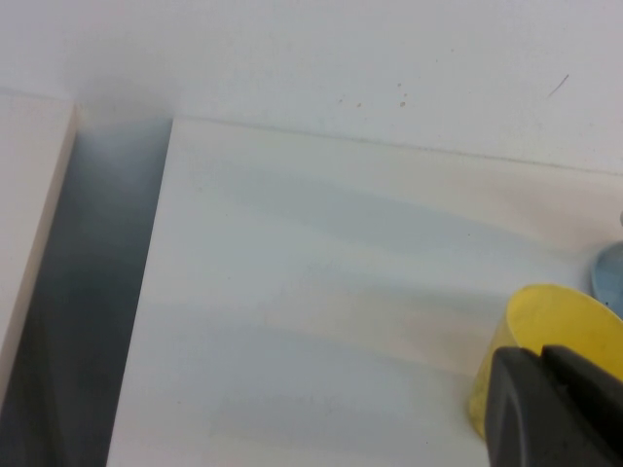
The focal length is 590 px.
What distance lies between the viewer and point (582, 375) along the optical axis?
0.317 ft

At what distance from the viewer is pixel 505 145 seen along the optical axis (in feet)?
2.13

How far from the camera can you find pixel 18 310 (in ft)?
1.32

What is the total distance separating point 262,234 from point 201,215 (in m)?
0.06

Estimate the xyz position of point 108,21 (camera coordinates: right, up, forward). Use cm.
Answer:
(-18.5, 20.3, 54.9)

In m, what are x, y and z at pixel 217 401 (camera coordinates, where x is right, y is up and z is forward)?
(-0.055, -0.098, 0.360)

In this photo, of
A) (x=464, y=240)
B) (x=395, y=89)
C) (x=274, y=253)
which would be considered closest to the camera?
(x=274, y=253)

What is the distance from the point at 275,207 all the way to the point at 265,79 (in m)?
0.15

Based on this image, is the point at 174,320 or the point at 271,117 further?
the point at 271,117

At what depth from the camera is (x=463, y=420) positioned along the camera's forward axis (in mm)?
382

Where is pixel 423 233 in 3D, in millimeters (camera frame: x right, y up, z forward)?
(104, 6, 530)

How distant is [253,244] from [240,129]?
18.1cm

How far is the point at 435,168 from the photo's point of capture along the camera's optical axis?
62.1 centimetres

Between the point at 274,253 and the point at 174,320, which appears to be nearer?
the point at 174,320

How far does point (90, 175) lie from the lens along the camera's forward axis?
0.66 meters

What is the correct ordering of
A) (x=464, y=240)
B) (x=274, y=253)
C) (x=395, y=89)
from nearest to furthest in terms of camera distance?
(x=274, y=253)
(x=464, y=240)
(x=395, y=89)

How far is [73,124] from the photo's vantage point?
0.60m

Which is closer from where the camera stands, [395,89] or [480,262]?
[480,262]

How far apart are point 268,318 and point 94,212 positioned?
36.5 centimetres

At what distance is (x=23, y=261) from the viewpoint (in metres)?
0.43

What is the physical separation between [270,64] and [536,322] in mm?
356

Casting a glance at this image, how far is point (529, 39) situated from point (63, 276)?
0.61 m

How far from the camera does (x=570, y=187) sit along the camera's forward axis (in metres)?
0.64
